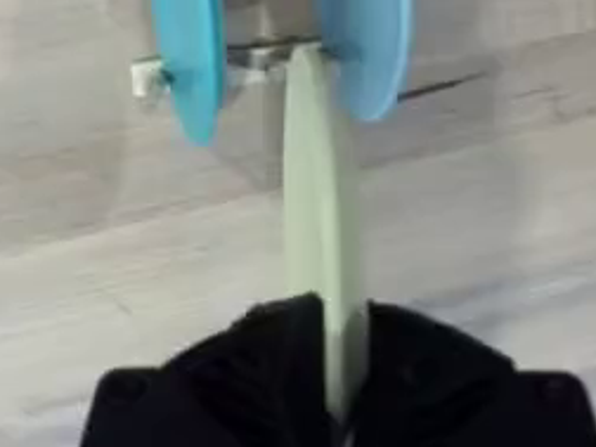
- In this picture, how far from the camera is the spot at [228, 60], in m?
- The spot at [228, 60] sits about 0.422m away.
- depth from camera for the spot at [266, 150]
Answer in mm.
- Approximately 440mm.
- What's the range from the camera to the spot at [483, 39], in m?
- Around 0.439m.
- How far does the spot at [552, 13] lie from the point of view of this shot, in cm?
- 43.9cm or so.
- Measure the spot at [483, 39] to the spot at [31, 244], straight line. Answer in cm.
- Just about 25.1cm.
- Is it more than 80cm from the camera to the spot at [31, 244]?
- Nope.
